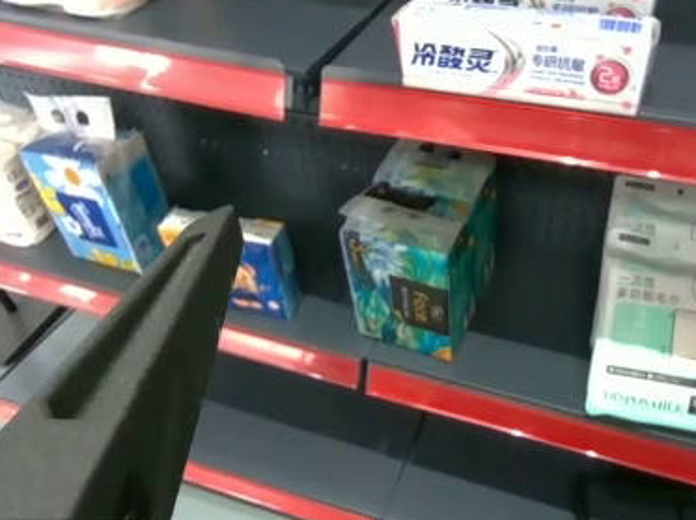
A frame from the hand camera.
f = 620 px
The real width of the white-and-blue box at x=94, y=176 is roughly 15 centimeters.
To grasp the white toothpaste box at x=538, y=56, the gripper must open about 6 centimeters.
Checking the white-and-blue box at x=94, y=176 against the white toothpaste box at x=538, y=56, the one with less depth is the white toothpaste box.
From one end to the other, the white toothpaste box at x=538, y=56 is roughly 19 centimeters.
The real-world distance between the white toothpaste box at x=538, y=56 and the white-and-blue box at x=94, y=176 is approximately 61 centimeters.
